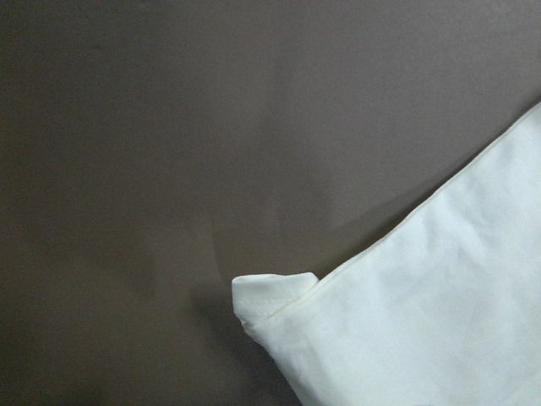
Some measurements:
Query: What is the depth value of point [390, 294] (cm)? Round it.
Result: 22cm from the camera.
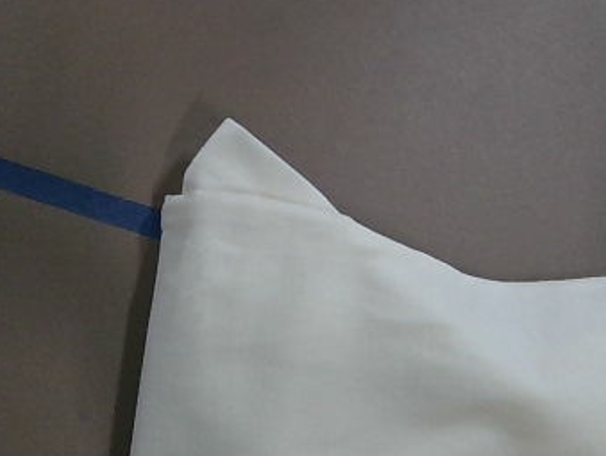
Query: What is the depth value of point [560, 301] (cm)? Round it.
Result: 32cm from the camera.
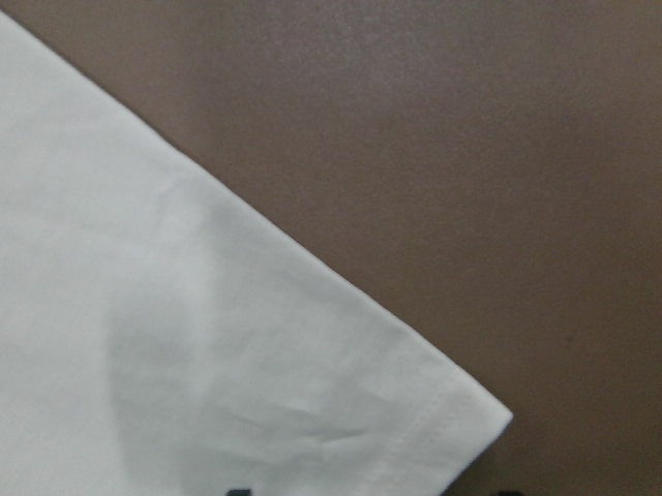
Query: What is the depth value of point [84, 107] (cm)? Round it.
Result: 14cm from the camera.
